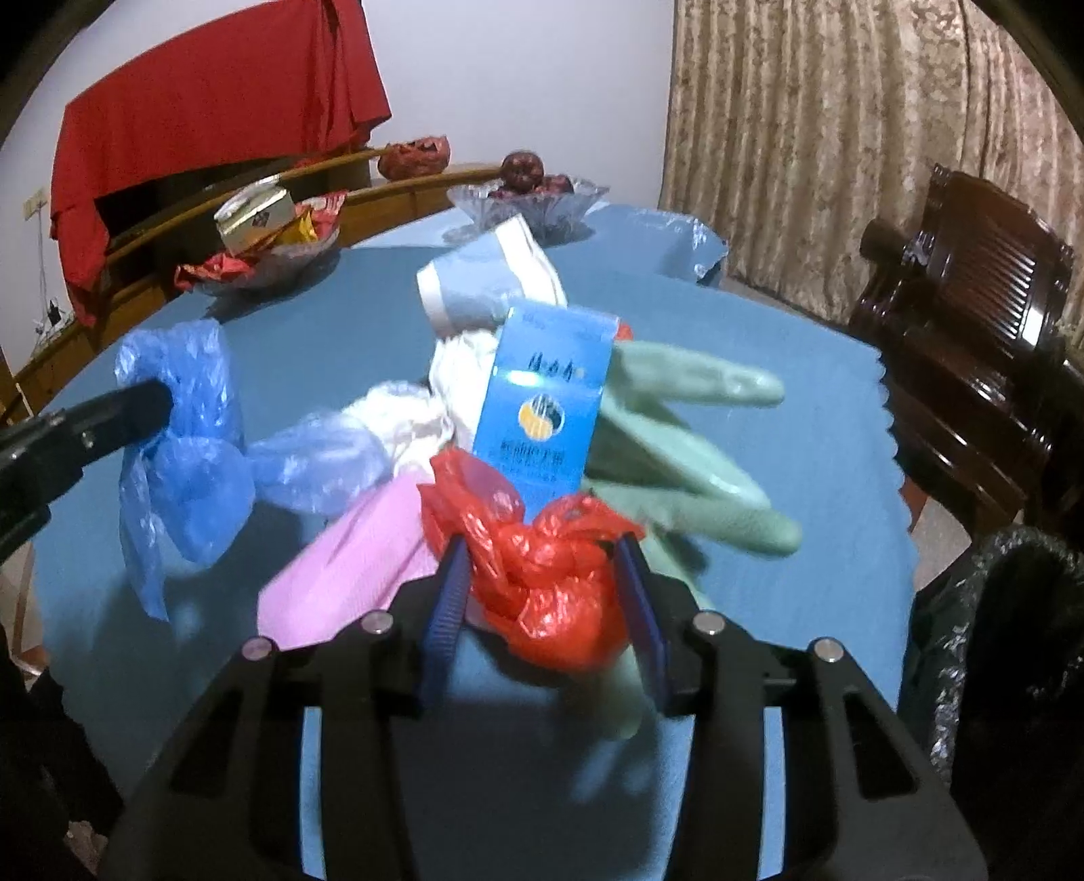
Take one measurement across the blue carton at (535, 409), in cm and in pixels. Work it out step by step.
Physical size ≈ 4.6 cm
Edge pixels: (485, 398), (594, 424)
Apparent size = sqrt((594 - 485)^2 + (424 - 398)^2) = 112 px
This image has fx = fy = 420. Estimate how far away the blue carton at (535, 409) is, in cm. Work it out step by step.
Depth = focal length * physical size / apparent size = 420 * 4.6 / 112 = 17.2 cm
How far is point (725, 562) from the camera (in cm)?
19.0
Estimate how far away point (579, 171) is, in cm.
179.6
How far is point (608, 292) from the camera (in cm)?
42.6
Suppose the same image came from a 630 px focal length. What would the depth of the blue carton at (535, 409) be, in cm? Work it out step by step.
Depth = focal length * physical size / apparent size = 630 * 4.6 / 112 = 25.9 cm
